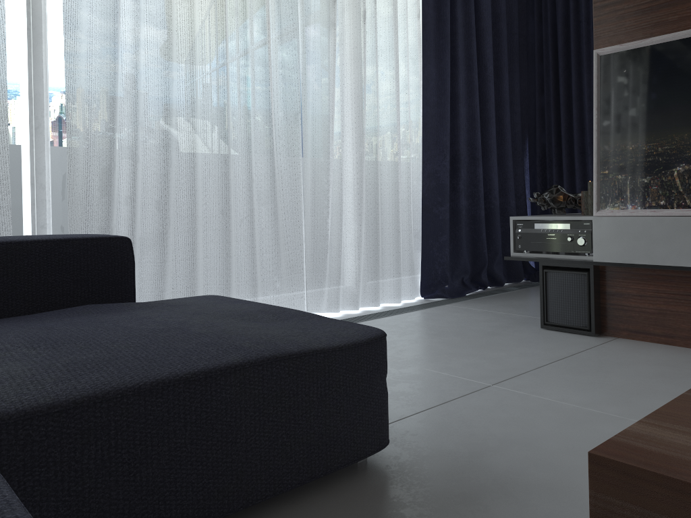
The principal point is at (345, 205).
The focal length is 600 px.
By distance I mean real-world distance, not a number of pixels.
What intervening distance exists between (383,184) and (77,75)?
5.64 ft

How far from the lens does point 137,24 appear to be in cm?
241

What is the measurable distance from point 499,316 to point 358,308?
727 millimetres

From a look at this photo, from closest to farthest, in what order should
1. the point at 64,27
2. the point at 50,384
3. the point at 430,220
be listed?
1. the point at 50,384
2. the point at 64,27
3. the point at 430,220

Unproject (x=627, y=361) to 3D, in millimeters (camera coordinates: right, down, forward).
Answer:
(997, 550, 2108)

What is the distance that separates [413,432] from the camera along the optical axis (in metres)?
1.50

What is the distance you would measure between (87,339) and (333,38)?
88.6 inches

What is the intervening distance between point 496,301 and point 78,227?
2.27 meters

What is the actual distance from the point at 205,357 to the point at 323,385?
0.25m

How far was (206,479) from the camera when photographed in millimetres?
1009

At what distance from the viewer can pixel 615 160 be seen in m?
2.44

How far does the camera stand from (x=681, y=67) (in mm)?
2263

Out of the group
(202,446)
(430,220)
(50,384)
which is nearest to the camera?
(50,384)

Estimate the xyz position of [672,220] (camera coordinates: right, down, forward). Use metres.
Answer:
(1.24, 0.06, 2.26)

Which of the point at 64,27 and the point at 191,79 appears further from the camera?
the point at 191,79

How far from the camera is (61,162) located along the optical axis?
243cm

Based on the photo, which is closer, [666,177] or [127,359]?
[127,359]

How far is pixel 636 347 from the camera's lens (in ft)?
7.58

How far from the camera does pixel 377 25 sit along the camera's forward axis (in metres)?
3.41

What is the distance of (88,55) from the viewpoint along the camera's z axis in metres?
2.33

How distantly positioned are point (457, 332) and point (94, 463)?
1.96 metres

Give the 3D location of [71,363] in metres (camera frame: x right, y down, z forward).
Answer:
(-0.46, 0.26, 0.99)
